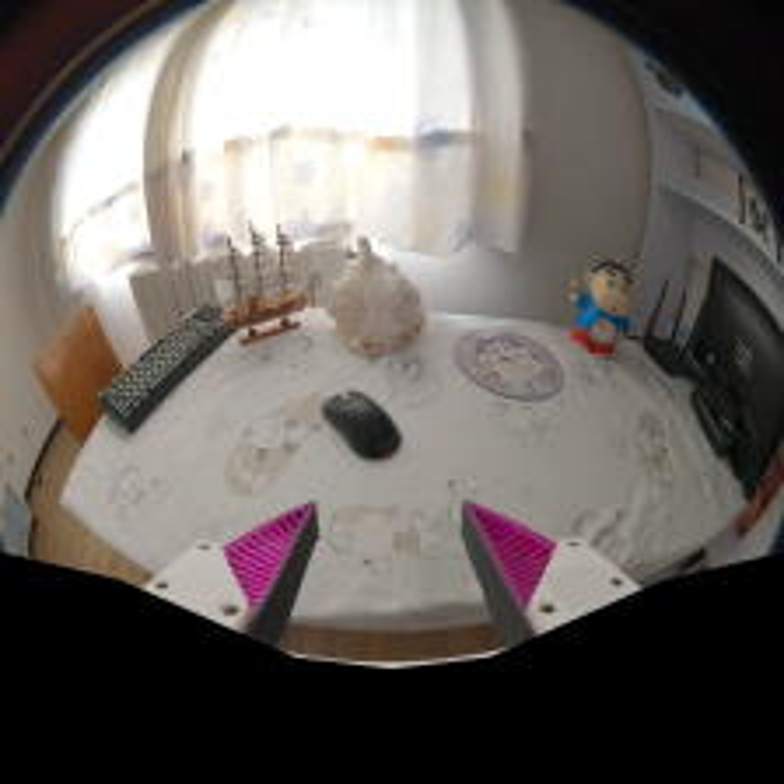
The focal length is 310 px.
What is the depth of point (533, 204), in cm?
65.5
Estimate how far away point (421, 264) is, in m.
0.83
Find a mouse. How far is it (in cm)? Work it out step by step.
Pixel: (358, 418)
Endpoints: (346, 441), (381, 406)
Size in pixels = sqrt((381 - 346)**2 + (441 - 406)**2) = 49 px
Physical size ~ 6.5 cm
Distance = focal length * physical size / size in pixels = 310 * 6.5 / 49 = 41.1 cm
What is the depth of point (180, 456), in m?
0.35
